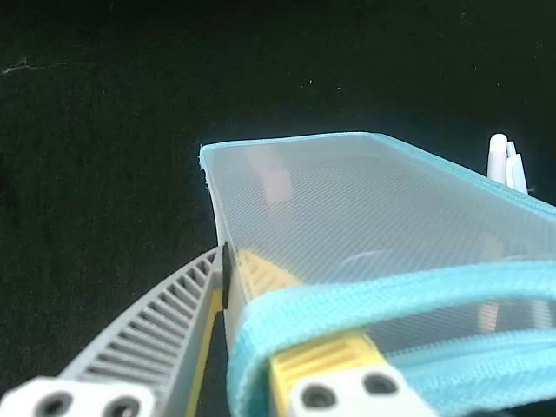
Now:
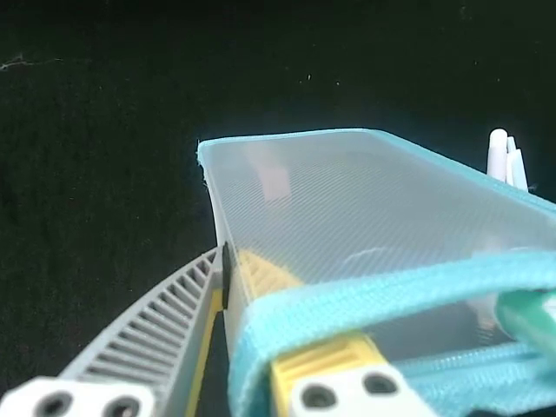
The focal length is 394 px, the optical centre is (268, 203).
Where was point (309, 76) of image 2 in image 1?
[310, 81]
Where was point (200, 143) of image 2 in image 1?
[202, 147]
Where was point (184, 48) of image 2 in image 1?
[186, 53]
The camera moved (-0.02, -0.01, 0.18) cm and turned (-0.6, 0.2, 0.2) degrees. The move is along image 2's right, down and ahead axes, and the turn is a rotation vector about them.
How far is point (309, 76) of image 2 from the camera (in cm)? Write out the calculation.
Same point in image 1: (310, 81)
Lens distortion: small
With the camera's turn undone = (310, 81) rotated by (0.6, -0.2, -0.2) degrees = (308, 76)
Shift in x = 308 - 309 = -1 px, too small to triangulate
Estimated depth: about 30.3 cm
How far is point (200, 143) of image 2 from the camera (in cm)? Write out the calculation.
Same point in image 1: (202, 147)
Lens distortion: small
With the camera's turn undone = (202, 147) rotated by (0.6, -0.2, -0.2) degrees = (200, 143)
Shift in x = 200 - 200 = 0 px, too small to triangulate
Estimated depth: about 27.8 cm
